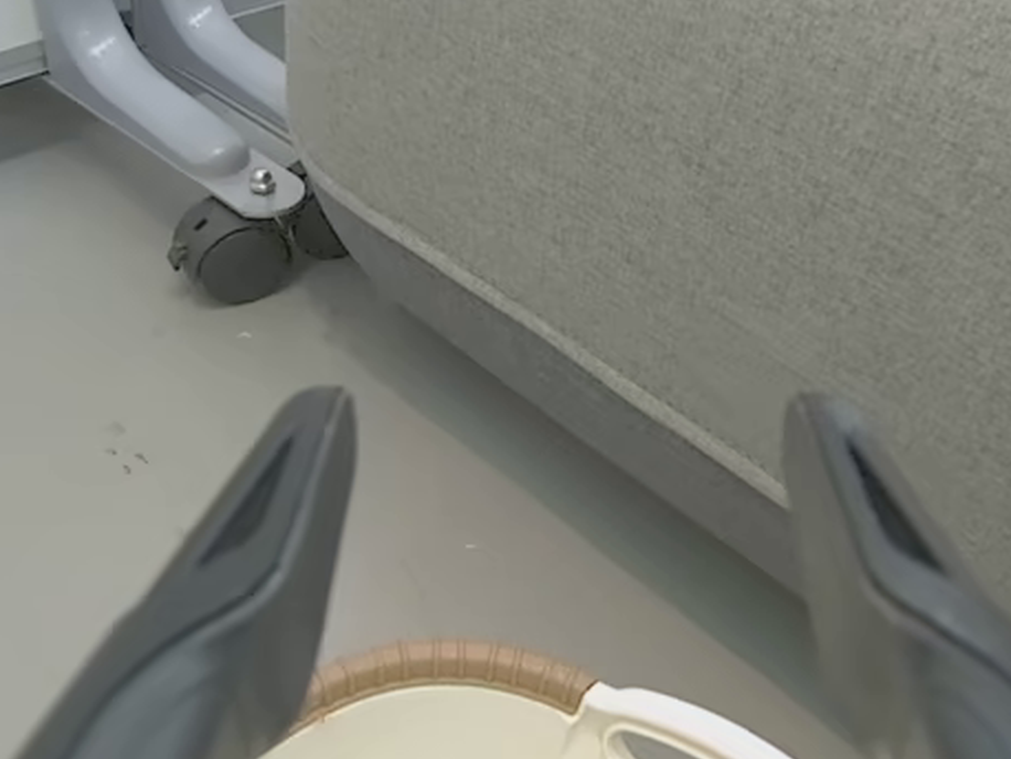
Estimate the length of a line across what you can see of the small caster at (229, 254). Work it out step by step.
Actual size ≈ 6.6 cm
Edge pixels: (173, 236), (292, 276)
Size in the image = √((292 - 173)² + (276 - 236)²) = 126 px
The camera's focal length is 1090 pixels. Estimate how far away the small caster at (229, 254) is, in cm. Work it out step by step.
Depth = focal length × actual size / size in the image = 1090 × 6.6 / 126 = 57.1 cm
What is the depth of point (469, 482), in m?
0.529
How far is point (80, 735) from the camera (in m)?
0.069
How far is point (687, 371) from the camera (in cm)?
39.5
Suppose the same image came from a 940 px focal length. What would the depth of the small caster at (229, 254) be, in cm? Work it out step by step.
Depth = focal length × actual size / size in the image = 940 × 6.6 / 126 = 49.2 cm
